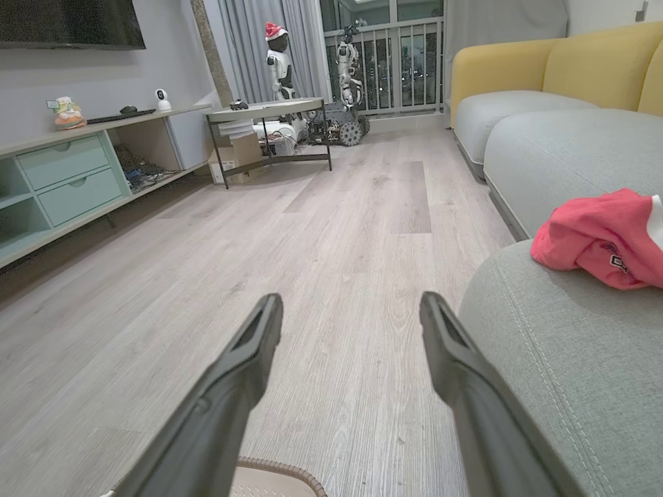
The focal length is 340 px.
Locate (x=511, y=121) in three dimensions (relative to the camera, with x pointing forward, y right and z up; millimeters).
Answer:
(1416, 761, 539)

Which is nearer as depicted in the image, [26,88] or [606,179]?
[606,179]

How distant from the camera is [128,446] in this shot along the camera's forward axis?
693 mm

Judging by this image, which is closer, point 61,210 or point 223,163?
point 61,210

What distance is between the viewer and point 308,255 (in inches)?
52.46

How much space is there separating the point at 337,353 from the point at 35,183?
1360mm

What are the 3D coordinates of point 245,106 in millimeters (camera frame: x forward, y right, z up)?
(2500, -613, 1018)

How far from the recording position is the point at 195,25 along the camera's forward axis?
9.805 feet

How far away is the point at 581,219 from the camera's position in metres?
0.324

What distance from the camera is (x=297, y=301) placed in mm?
1068

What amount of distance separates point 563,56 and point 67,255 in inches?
121.39

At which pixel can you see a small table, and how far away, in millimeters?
[280, 109], 2238 millimeters

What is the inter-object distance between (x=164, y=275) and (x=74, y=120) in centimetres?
107.3

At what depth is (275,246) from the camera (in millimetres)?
1443

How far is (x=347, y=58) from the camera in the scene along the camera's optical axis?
3.160 m

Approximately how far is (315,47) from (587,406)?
3.887m

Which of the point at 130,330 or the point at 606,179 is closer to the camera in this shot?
the point at 606,179

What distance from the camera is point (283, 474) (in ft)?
1.494
